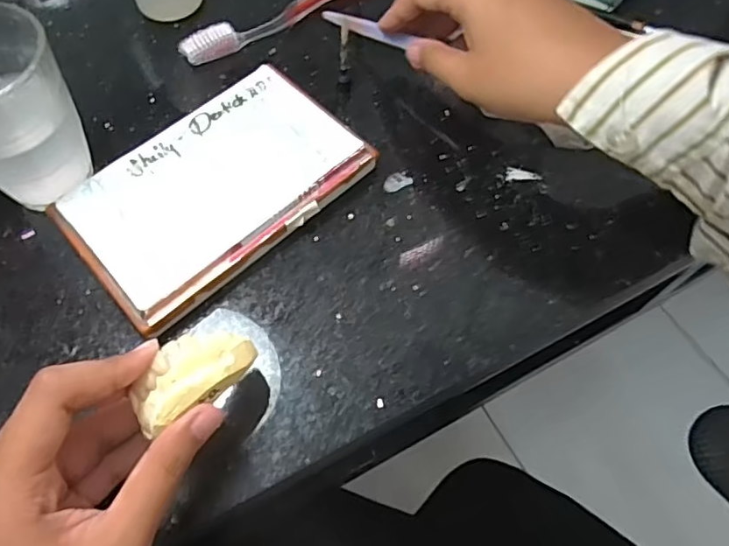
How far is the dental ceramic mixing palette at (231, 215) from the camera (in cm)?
31.2
